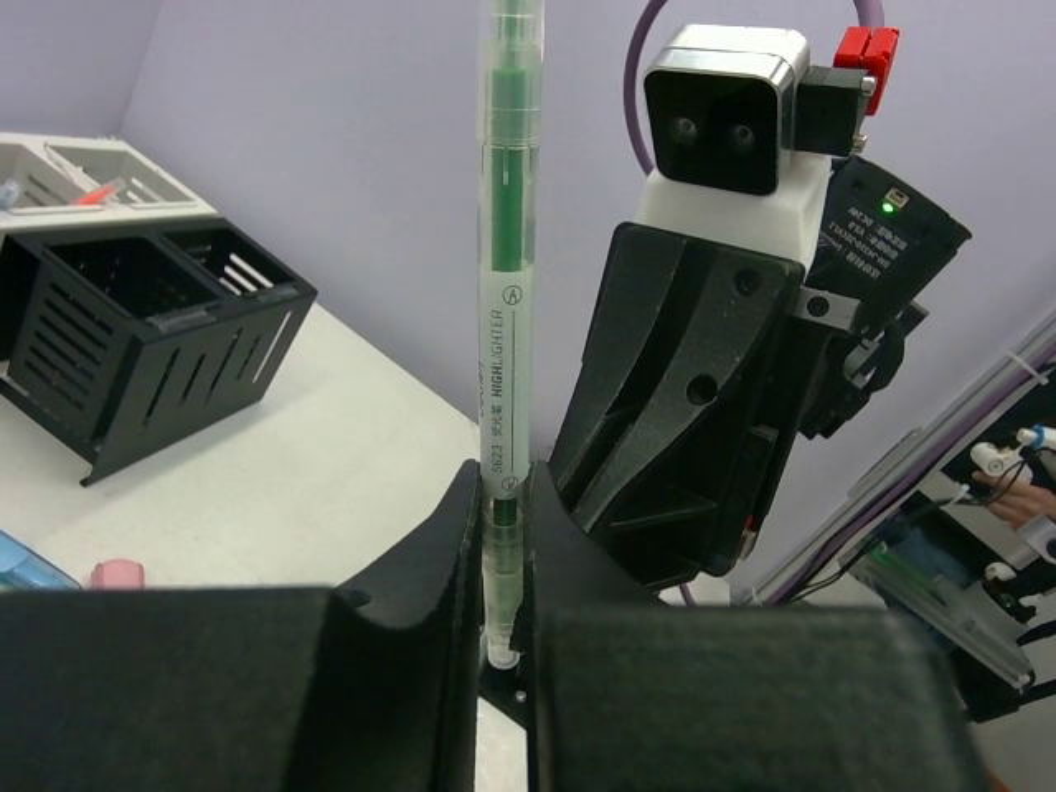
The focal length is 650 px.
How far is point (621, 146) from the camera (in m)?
0.705
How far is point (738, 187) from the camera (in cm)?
19.8
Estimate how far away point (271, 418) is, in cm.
59.2
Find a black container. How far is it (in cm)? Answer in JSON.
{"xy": [144, 330], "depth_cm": 38.4}
